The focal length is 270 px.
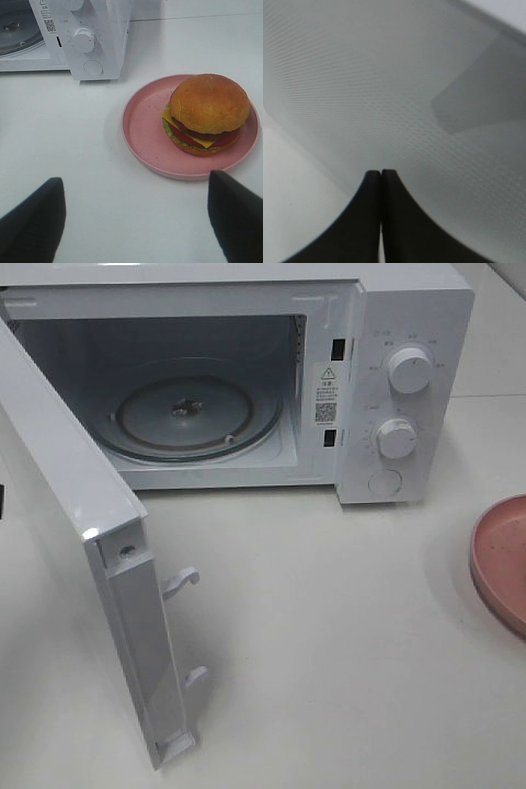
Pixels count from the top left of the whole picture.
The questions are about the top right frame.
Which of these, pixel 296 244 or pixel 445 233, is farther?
pixel 296 244

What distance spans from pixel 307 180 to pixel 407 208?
21.7 centimetres

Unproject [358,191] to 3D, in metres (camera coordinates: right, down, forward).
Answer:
(-0.013, 0.021, 0.097)

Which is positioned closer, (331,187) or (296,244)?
(296,244)

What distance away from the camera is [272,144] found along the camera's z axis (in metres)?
0.293

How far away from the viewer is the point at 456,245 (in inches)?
2.66

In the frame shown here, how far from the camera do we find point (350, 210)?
0.085 meters

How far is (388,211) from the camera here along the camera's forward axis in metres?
0.087

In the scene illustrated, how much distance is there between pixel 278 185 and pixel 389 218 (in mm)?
225

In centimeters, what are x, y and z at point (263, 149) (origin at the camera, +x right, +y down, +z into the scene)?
(-14.2, 2.0, 28.9)

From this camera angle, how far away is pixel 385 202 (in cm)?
9.3

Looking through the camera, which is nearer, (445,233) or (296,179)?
(445,233)

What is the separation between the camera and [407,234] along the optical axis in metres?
0.072

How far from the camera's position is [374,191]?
0.097m

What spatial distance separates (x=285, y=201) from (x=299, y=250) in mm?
48

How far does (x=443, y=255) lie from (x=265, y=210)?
0.804ft

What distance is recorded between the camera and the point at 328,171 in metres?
0.287
